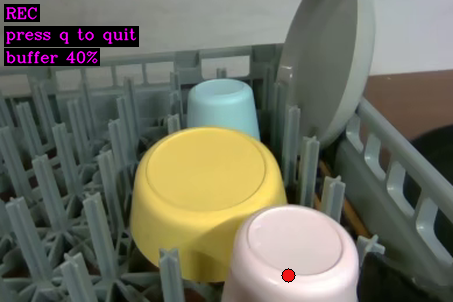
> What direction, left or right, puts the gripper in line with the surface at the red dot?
Right
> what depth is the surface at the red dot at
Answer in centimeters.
About 16.7 centimetres
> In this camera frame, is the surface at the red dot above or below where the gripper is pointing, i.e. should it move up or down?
Down
